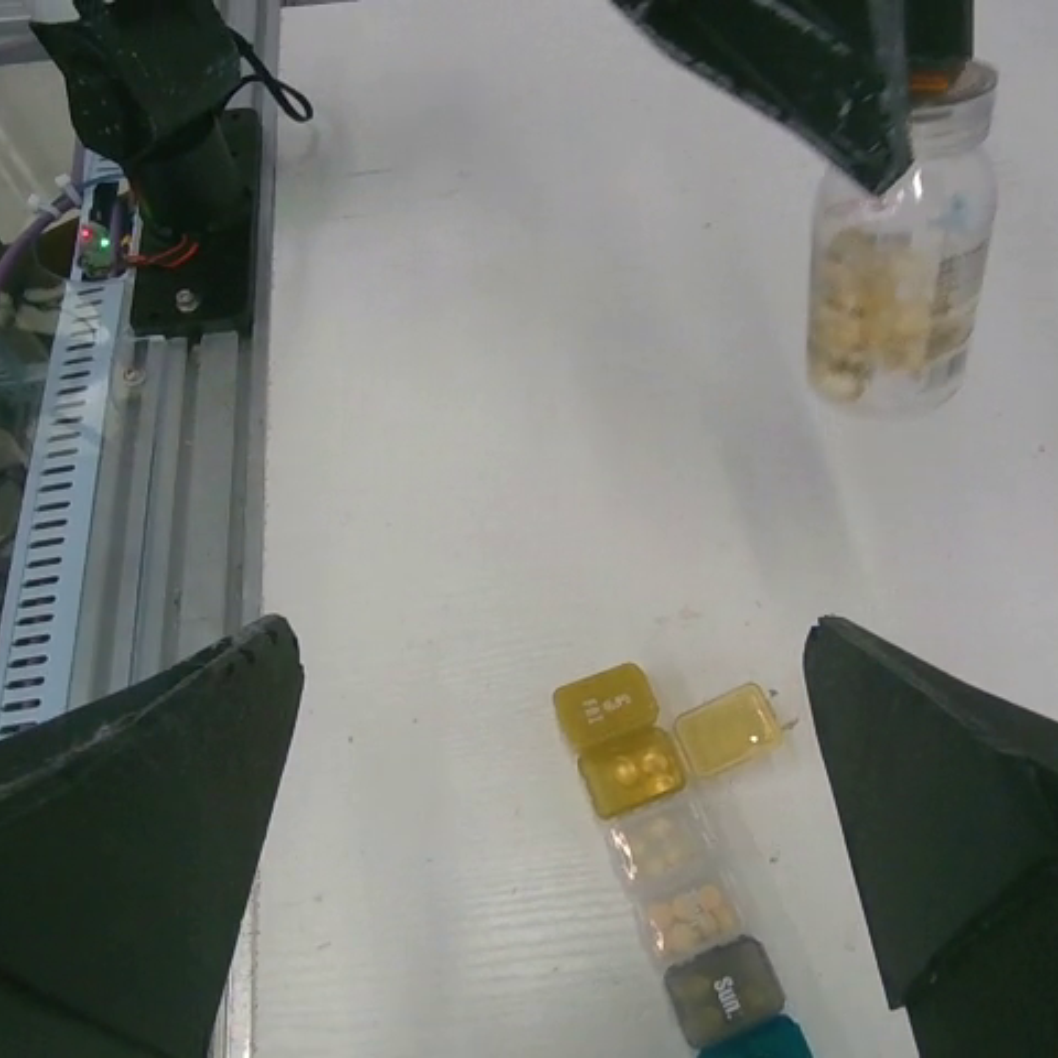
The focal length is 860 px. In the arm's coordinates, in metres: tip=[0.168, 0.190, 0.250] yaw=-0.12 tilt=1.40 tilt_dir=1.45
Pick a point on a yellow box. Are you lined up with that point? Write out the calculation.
Yellow box: at (611, 704)
Where the gripper would land if lowered vertically: (567, 861)
Gap right in the picture ≈ 0.019 m
Gap up in the picture ≈ 0.060 m
Picture right, in the arm's axes = (cos(yaw), sin(yaw)) = (cos(-0.12), sin(-0.12)) = (0.993, -0.120)
Picture up, in the arm's axes = (-sin(yaw), cos(yaw)) = (0.120, 0.993)
Move = gap right × picture right + gap up × picture up = 0.019 × (0.993, -0.120) + 0.060 × (0.120, 0.993) = (0.026, 0.057) m
Target = tip + move = (0.168, 0.190) + (0.026, 0.057) = (0.194, 0.247) m
Distance to move = √(0.026² + 0.057²) = 0.063 m
Lined up (within 0.02 m)? 0.063 ≥ 0.02, so no
